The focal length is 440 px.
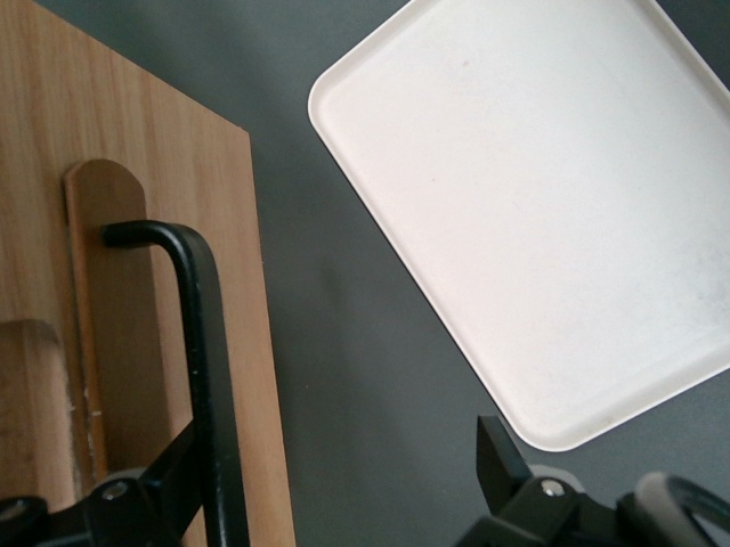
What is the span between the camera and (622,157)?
1.134 ft

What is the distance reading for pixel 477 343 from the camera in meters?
0.38

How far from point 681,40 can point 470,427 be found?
348mm

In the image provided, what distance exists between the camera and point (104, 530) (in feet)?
0.28

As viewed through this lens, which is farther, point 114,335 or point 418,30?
point 418,30

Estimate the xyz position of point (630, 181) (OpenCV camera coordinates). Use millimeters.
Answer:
(205, -73, 345)

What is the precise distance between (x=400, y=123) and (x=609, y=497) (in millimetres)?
361

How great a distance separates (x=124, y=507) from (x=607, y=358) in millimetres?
357

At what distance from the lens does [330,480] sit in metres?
0.42

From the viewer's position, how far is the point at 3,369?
12.1 centimetres

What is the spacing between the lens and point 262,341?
24.8cm

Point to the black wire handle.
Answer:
[205, 376]

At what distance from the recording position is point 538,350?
36.5cm

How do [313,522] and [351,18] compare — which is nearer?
[351,18]

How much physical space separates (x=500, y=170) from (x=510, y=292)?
0.338 ft

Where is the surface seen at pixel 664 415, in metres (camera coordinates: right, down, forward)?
(0.233, 0.112, 0.345)

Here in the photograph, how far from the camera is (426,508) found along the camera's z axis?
396 millimetres

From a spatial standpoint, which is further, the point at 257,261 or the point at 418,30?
the point at 418,30
